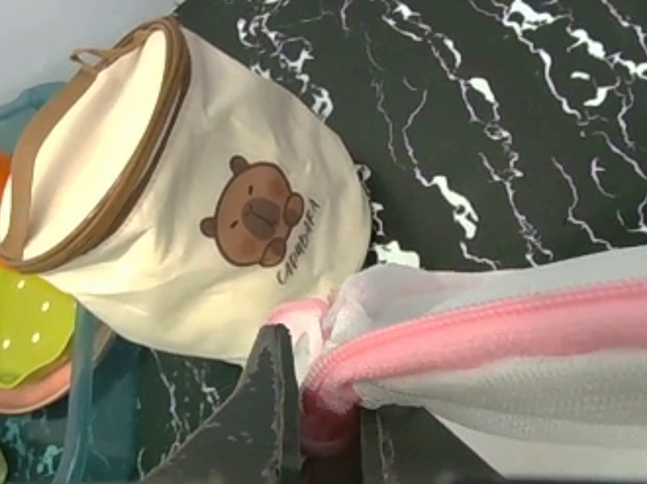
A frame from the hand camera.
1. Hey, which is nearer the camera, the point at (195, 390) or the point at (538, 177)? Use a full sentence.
For the point at (195, 390) versus the point at (538, 177), closer to the camera is the point at (538, 177).
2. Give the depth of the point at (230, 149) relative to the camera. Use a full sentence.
The z-distance from the camera to the point at (230, 149) is 434 millimetres.
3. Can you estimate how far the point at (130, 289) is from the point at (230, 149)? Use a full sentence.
distance from the point at (230, 149) to the point at (130, 289) is roughly 95 millimetres
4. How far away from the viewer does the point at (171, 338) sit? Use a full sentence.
The distance from the camera to the point at (171, 338) is 476 millimetres.
